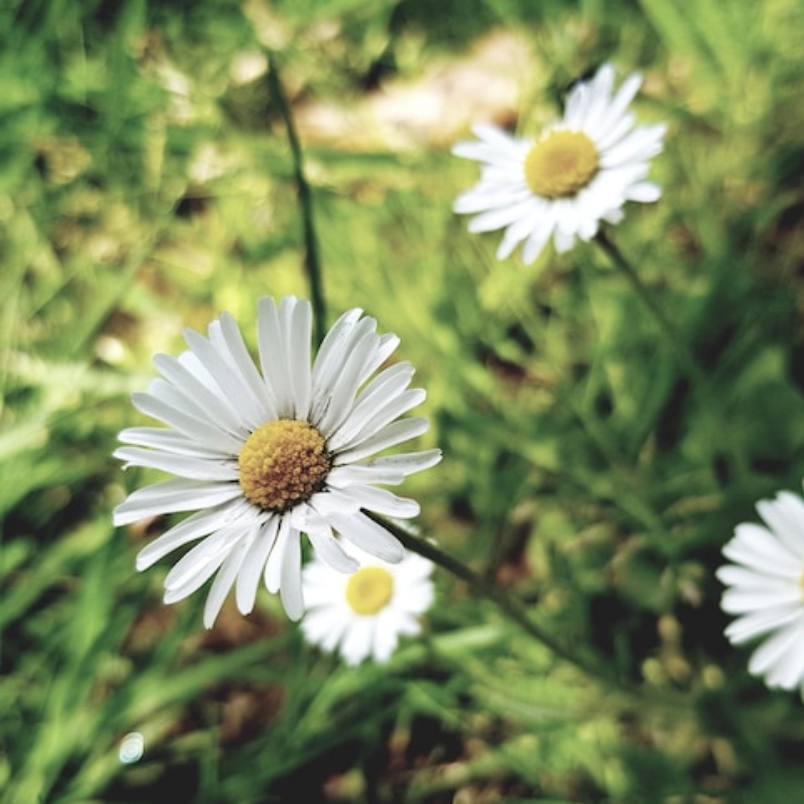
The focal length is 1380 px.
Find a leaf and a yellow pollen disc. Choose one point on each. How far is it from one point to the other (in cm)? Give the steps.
Leaf: at (768, 409), depth ≈ 15.1 cm
Yellow pollen disc: at (282, 464), depth ≈ 10.7 cm
Difference across the image ≈ 4.6 cm
Depth difference = 15.1 - 10.7 = 4.4 cm
Distance = √(difference across the image² + depth difference²) = √(4.6² + 4.4²) = 6.4 cm
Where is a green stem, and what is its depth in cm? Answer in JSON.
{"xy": [306, 202], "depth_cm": 14.2}
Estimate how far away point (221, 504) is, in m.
0.109
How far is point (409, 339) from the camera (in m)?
0.170
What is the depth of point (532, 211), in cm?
13.4
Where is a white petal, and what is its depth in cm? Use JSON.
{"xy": [256, 564], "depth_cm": 10.4}
